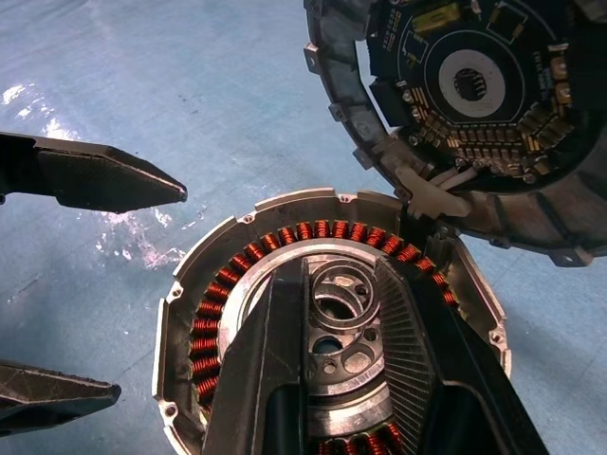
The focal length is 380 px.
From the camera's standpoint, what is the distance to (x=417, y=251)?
12.0 cm

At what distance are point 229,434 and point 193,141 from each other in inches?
7.62

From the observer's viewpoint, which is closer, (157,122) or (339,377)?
(339,377)

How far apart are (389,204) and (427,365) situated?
0.070 meters

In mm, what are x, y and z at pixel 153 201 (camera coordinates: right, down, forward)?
(-57, -12, 146)

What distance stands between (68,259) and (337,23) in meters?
0.158

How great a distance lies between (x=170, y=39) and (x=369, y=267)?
300 mm

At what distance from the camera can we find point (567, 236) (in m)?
0.084

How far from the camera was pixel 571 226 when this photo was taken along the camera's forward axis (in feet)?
0.268

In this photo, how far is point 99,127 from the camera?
0.242m

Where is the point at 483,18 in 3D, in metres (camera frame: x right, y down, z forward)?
(0.036, -0.041, 0.072)

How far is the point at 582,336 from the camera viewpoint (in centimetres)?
12.7

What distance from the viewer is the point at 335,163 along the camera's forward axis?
0.197 m

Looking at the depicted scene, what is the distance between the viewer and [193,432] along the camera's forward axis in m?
0.095

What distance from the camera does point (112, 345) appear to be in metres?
0.147

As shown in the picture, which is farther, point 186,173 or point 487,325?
point 186,173

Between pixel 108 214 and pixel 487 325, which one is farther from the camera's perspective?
pixel 108 214
